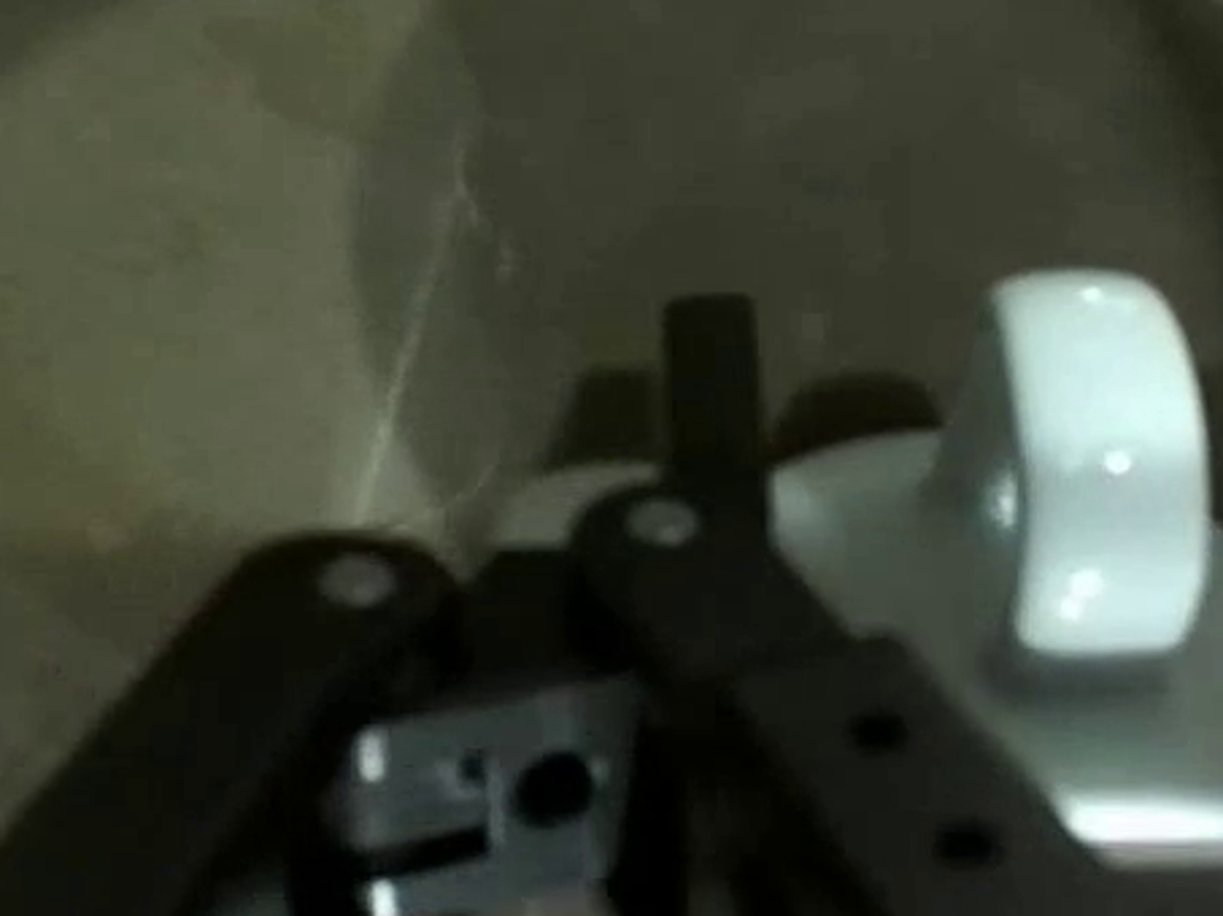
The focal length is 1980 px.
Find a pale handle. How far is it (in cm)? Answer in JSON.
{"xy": [1070, 466], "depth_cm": 13.9}
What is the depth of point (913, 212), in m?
0.196
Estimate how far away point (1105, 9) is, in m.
0.189
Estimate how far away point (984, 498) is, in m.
0.152
